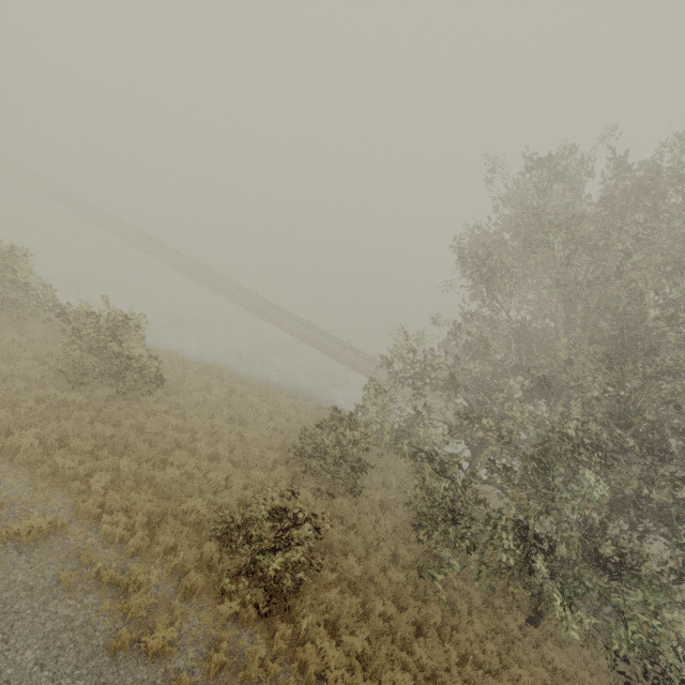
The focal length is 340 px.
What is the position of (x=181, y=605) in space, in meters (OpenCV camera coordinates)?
(-3.43, 5.59, 7.29)

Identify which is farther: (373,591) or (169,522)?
(373,591)

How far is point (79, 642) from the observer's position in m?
6.00

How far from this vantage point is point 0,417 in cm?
904

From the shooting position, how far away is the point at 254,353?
77.5 feet

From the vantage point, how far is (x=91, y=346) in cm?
1119

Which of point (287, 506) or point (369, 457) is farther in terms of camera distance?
point (369, 457)

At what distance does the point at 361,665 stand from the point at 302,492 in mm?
4954

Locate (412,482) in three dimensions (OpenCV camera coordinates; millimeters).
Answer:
(3467, 6907, 16938)

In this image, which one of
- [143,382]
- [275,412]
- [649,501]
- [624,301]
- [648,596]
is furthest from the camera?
[275,412]

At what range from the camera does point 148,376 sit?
41.5 feet

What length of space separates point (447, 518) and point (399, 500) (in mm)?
4868

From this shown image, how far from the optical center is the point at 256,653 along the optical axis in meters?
7.13

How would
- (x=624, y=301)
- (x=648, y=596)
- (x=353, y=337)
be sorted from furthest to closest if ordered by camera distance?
(x=353, y=337) > (x=624, y=301) > (x=648, y=596)

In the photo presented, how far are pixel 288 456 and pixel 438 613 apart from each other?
23.1 feet

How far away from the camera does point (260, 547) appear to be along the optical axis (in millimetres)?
7789

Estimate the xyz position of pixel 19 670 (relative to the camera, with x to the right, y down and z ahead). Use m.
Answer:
(-5.08, 5.16, 5.39)

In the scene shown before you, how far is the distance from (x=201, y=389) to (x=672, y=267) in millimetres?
16693

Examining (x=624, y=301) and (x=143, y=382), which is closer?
(x=624, y=301)

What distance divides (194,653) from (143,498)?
157 inches

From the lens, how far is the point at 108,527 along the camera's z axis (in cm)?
781
